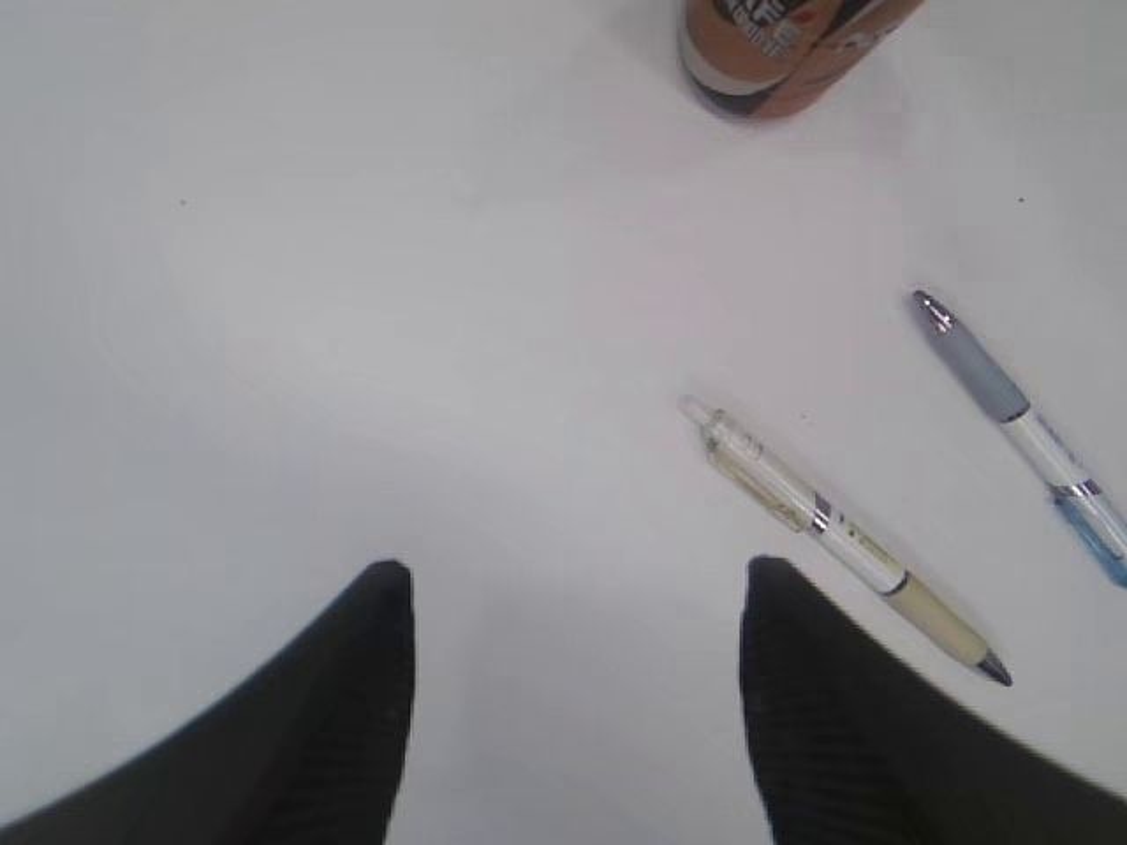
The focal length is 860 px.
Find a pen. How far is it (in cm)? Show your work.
Pixel: (733, 449)
Opposite edges: (681, 406), (1007, 686)
Span in pixels = √((1007 − 681)² + (686 − 406)²) = 430 px
Real span ≈ 14.7 cm
Distance from the camera = focal length × real span ÷ span in pixels = 860 × 14.7 ÷ 430 = 29.4 cm
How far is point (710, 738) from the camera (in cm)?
28.6
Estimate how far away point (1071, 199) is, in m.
0.321
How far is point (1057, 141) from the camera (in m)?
0.322
